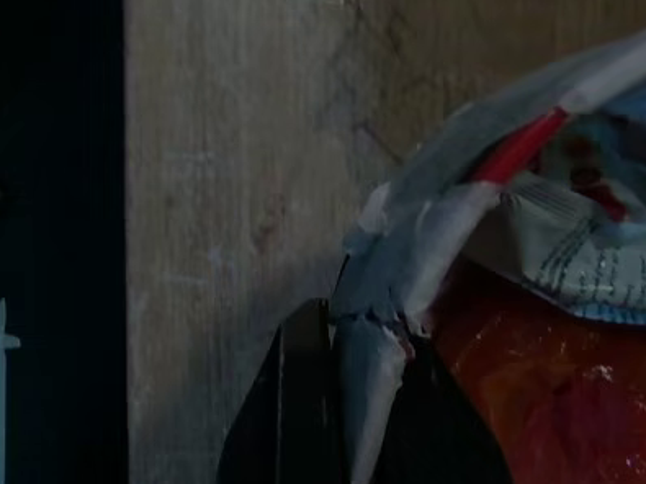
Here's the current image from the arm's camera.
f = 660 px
(1) Identify the one closer to the camera: the spot at pixel 148,195 or the spot at pixel 432,401.
Solution: The spot at pixel 432,401
(2) What depth does the camera see the spot at pixel 422,244 at (cm)?
Solution: 8 cm
(3) depth of the spot at pixel 308,239
I need it in cm.
Solution: 22 cm
(4) From where this photo was taken, how far away is the spot at pixel 133,435 (cm)?
Solution: 21 cm
